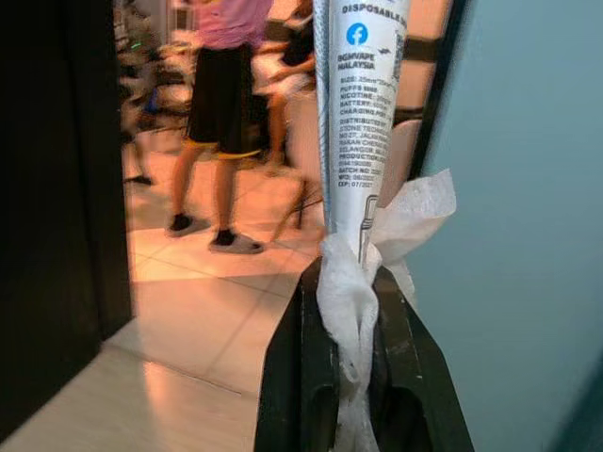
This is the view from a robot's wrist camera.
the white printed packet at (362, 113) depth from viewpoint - 8.3 centimeters.
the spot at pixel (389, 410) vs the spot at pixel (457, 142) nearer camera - The spot at pixel (389, 410).
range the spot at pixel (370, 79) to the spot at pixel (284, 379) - 6.3 centimeters.
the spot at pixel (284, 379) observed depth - 6.6 centimeters.
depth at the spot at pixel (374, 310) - 7.5 centimeters.
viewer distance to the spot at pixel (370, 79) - 8.3 centimeters.
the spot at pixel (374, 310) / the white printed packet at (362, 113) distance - 4.2 centimeters.
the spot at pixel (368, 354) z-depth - 7.1 centimeters.
